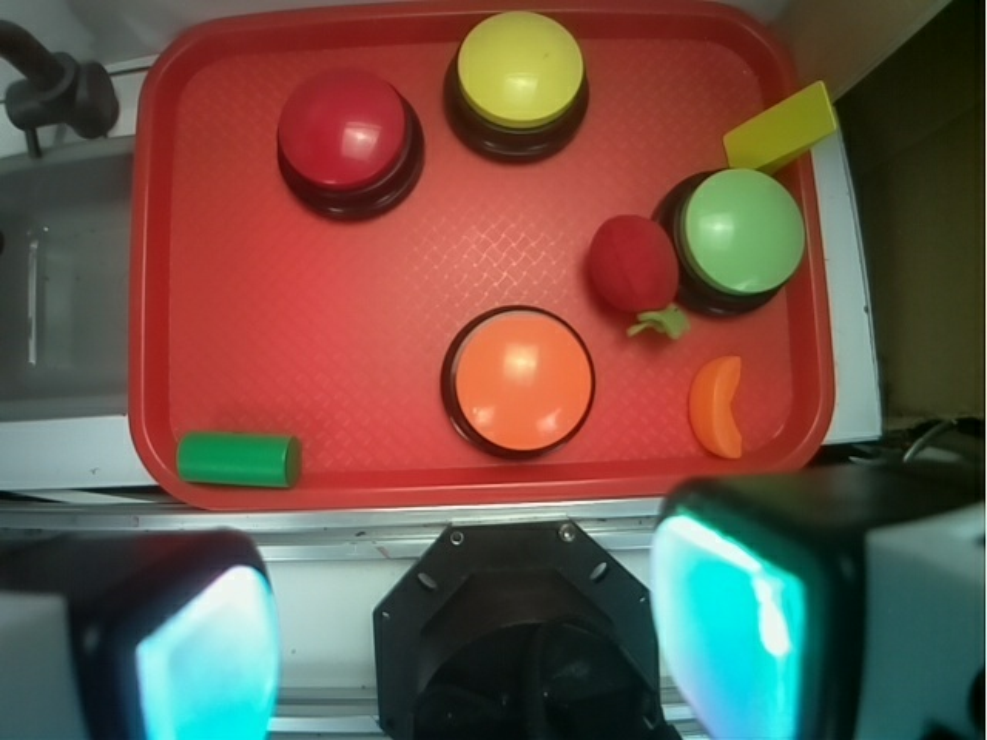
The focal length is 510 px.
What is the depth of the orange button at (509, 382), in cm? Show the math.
True size ≈ 8.1 cm
Edges: (441, 382), (594, 382)
Size in the image = 594 - 441 = 153 px
Distance from the camera = focal length * true size / size in the image = 510 * 8.1 / 153 = 27.0 cm
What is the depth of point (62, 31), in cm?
28.5
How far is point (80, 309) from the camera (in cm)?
29.8
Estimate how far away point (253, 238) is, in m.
0.30
